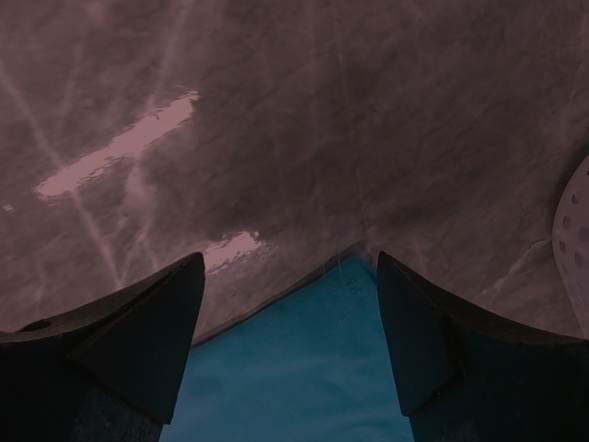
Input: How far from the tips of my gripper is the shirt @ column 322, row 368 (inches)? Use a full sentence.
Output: The shirt @ column 322, row 368 sits 3.2 inches from the gripper's fingertips.
